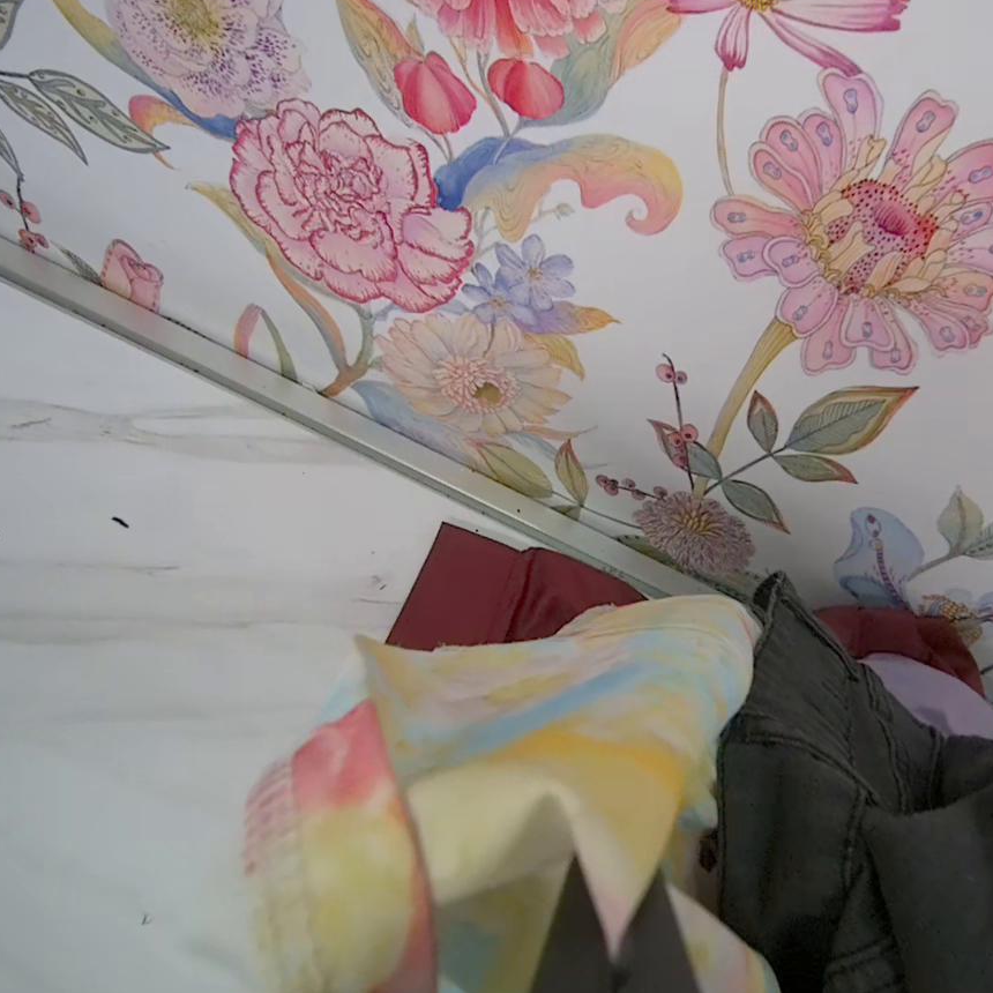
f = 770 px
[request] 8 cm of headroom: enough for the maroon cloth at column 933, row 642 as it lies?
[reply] yes
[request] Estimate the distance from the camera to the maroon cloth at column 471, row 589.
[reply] 51.8 cm
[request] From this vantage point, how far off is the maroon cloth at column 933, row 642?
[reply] 55.9 cm
